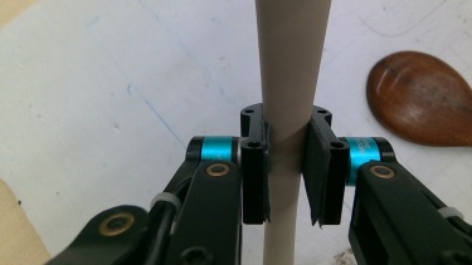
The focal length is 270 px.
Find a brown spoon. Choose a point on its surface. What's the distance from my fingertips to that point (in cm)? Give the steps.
Where the fingertips would meet: at (280, 132), depth ≈ 11.4 cm
Brown spoon: at (424, 104), depth ≈ 21.4 cm
Forward = object depth − fingertip depth = 21.4 − 11.4 = 10.0 cm
Right of the fingertips ≈ 12.3 cm
Down from the fingertips ≈ -1.5 cm
Distance = √(forward² + right² + down²) = √(10.0² + 12.3² + (-1.5)²) = 15.9 cm
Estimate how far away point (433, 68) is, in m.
0.218
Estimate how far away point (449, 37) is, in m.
0.234
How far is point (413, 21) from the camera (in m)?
0.236
